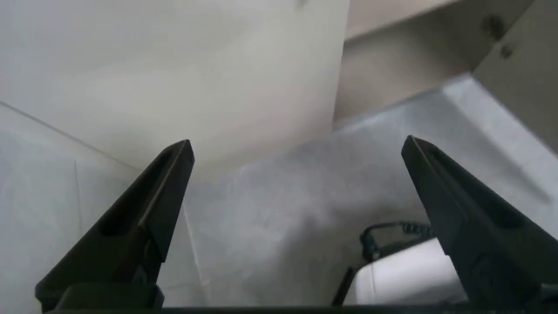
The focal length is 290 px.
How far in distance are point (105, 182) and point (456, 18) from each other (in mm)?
833

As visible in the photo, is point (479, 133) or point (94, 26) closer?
point (94, 26)

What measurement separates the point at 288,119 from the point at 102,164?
325mm

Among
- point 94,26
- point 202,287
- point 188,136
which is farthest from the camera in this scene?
point 202,287

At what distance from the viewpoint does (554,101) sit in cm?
55.5

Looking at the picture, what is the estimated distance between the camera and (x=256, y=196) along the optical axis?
2.431 ft

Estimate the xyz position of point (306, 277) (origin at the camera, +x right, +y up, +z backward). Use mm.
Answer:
(68, -276, -672)

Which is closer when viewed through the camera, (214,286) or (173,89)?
(173,89)

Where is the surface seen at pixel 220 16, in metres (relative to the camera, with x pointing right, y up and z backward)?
(-0.058, 0.146, -0.286)

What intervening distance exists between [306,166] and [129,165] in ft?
1.417

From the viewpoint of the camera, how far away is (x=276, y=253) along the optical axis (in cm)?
69.5

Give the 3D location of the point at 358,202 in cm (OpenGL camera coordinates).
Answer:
(20.5, -10.6, -72.1)

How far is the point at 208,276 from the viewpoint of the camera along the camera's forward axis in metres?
0.688

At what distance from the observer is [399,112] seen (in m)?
0.796

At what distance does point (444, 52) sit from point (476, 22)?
0.298ft

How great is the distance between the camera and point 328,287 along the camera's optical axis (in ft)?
2.171

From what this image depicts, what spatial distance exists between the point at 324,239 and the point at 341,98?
1.138 ft

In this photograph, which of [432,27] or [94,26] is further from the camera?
[432,27]

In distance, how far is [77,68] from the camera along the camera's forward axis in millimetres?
278

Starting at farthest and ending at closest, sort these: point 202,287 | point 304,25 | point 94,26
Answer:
1. point 202,287
2. point 304,25
3. point 94,26

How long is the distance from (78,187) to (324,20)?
15.67 inches

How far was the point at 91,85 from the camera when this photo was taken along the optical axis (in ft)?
0.993

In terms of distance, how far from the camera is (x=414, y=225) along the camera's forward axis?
68.3 centimetres
